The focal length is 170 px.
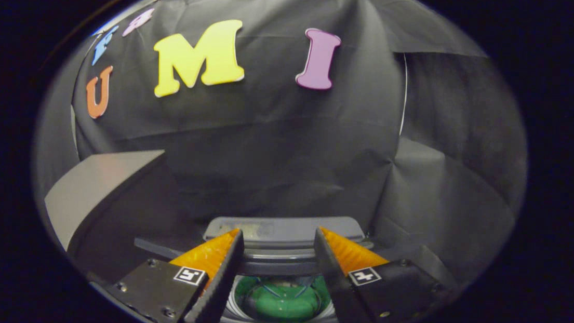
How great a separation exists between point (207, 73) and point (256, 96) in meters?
0.157

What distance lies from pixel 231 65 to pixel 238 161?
0.326m

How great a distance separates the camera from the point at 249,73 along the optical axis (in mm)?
364

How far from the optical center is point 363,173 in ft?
1.792

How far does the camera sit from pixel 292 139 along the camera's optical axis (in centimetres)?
49.5

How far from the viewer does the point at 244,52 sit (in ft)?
1.069

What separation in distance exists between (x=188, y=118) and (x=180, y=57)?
0.218 metres

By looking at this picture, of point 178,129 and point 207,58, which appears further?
point 178,129

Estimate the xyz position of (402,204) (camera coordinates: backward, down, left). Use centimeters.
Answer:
(-47.7, 17.3, -42.0)

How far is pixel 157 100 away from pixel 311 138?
49.4cm

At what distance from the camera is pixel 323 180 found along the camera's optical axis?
0.576m

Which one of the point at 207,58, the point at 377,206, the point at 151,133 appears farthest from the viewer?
the point at 377,206

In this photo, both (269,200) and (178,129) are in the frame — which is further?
(269,200)

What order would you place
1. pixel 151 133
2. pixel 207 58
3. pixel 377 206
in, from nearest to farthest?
pixel 207 58
pixel 151 133
pixel 377 206

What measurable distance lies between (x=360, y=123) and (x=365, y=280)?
1.660 feet

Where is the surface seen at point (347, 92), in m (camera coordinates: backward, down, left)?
(-0.431, -0.235, -0.178)

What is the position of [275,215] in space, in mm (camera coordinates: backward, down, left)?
(-633, 247, 47)

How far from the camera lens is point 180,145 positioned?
440 mm

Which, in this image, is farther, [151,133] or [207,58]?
[151,133]

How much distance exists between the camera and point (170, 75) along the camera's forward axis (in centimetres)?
31.1

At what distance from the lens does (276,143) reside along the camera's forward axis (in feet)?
1.619

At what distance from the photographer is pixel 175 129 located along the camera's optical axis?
1.343 ft

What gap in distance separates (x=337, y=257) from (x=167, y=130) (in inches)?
21.19
